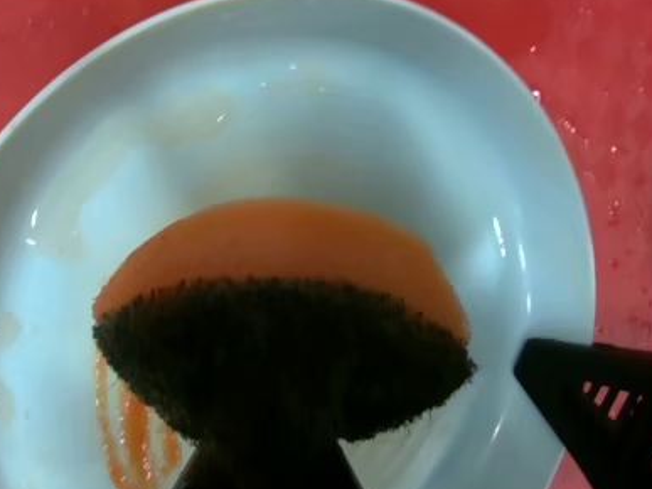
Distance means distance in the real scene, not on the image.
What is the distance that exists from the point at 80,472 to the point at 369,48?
0.125 metres

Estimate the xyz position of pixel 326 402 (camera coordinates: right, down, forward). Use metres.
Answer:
(0.000, 0.022, 0.077)

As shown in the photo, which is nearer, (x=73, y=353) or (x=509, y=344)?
(x=73, y=353)

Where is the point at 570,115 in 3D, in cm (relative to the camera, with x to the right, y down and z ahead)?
(8.1, -4.3, 19.1)

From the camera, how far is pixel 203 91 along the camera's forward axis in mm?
124

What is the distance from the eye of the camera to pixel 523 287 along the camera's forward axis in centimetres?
18.1

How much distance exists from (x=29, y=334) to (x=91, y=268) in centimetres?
2.0

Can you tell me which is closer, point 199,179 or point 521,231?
point 199,179

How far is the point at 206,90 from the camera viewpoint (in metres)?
0.125

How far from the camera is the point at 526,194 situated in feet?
0.560

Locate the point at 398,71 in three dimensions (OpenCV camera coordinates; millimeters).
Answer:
(18, -44, 143)

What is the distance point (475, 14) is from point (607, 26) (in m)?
0.058

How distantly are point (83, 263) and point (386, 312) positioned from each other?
2.93 inches

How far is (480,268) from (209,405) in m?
0.121

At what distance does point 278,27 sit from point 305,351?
0.082m

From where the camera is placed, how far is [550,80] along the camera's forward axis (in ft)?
0.602

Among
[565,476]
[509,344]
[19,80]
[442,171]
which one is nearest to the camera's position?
[19,80]

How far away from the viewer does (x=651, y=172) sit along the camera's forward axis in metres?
0.217

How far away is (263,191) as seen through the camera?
0.451ft

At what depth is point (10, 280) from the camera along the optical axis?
0.367 ft

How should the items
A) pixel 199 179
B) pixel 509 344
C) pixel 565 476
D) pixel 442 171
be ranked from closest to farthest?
pixel 199 179
pixel 442 171
pixel 509 344
pixel 565 476

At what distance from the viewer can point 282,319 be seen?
0.247ft
